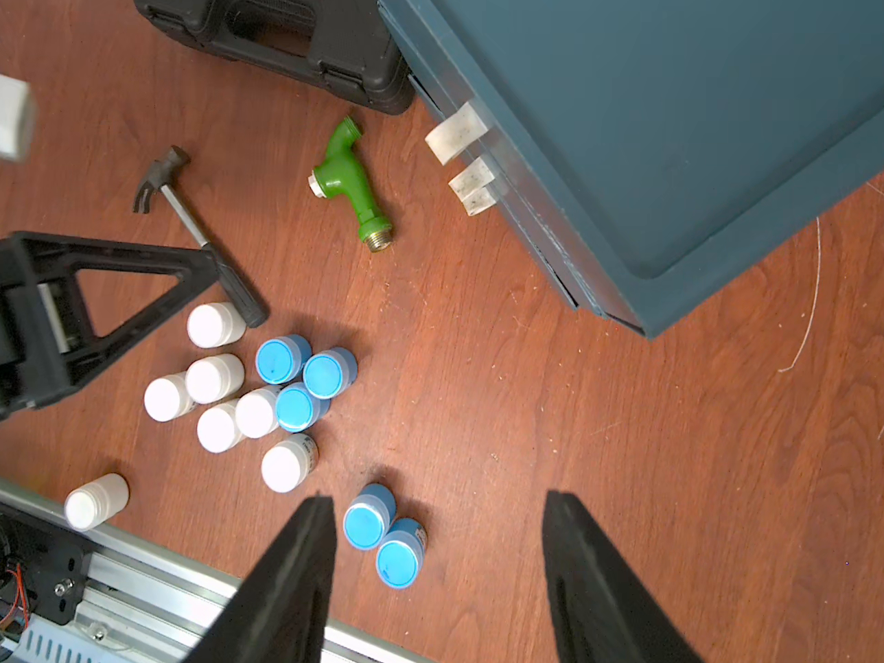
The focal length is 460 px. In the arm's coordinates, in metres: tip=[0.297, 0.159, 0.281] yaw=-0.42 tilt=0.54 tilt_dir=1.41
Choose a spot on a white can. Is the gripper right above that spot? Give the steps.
White can: pixel (288, 462)
Spot straight below the gripper: (501, 355)
Error right in the picture: about -0.162 m
Error up in the picture: about -0.078 m
Picture right, in the arm's axes = (cos(yaw), sin(yaw)) = (cos(-0.42), sin(-0.42)) = (0.913, -0.408)
Picture up, in the arm's axes = (-sin(yaw), cos(yaw)) = (0.408, 0.913)
Move = error right * picture right + error up * picture up = -0.162 * (0.913, -0.408) + (-0.078) * (0.408, 0.913) = (-0.180, -0.005) m
Goal = tip + move = (0.297, 0.159) + (-0.180, -0.005) = (0.117, 0.154) m
Distance to move = sqrt((-0.180)^2 + (-0.005)^2) = 0.180 m
Lined up (within 0.02 m)? 0.180 >= 0.02, so no
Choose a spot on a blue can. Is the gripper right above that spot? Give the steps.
Blue can: pixel (403, 545)
Spot straight below the gripper: (501, 355)
Error right in the picture: about -0.071 m
Error up in the picture: about -0.129 m
Picture right, in the arm's axes = (cos(yaw), sin(yaw)) = (cos(-0.42), sin(-0.42)) = (0.913, -0.408)
Picture up, in the arm's axes = (-sin(yaw), cos(yaw)) = (0.408, 0.913)
Move = error right * picture right + error up * picture up = -0.071 * (0.913, -0.408) + (-0.129) * (0.408, 0.913) = (-0.117, -0.089) m
Goal = tip + move = (0.297, 0.159) + (-0.117, -0.089) = (0.180, 0.070) m
Distance to move = sqrt((-0.117)^2 + (-0.089)^2) = 0.147 m
Lined up (within 0.02 m)? 0.147 >= 0.02, so no
